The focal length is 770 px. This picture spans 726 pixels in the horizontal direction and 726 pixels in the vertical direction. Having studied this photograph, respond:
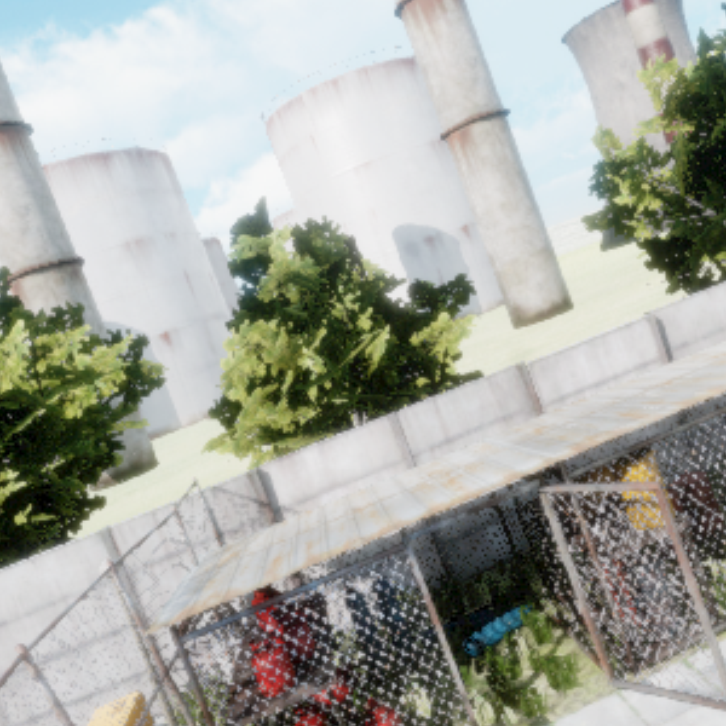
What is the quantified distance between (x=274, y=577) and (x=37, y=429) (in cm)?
1068

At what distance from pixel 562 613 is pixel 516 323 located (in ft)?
170

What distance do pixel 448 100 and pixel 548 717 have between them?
187 ft

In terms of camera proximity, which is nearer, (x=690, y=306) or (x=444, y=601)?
(x=444, y=601)

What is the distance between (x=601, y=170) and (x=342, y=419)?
8.97 metres

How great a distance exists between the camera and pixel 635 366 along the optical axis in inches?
625

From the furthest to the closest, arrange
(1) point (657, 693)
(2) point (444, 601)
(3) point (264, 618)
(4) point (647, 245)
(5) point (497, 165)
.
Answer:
(5) point (497, 165)
(4) point (647, 245)
(2) point (444, 601)
(3) point (264, 618)
(1) point (657, 693)

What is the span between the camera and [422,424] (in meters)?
15.7

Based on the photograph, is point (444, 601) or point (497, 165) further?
point (497, 165)

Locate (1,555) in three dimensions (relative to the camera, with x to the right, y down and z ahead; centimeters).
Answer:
(-803, 428, 1829)

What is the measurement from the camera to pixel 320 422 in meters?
16.9

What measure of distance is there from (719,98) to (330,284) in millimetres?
11486

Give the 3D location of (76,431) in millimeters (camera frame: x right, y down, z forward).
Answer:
(-6643, 1581, 18879)

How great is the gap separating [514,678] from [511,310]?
53672mm

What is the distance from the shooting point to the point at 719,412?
10325mm

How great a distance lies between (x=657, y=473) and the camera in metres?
10.7

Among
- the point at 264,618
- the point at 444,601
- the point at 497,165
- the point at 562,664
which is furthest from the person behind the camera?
the point at 497,165

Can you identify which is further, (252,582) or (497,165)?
(497,165)

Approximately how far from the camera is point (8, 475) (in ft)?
59.5

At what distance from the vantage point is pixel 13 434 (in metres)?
18.7

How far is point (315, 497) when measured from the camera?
1554 cm

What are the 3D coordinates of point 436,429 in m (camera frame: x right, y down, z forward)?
(1.56, 1.33, 15.73)

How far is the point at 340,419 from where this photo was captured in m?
17.8
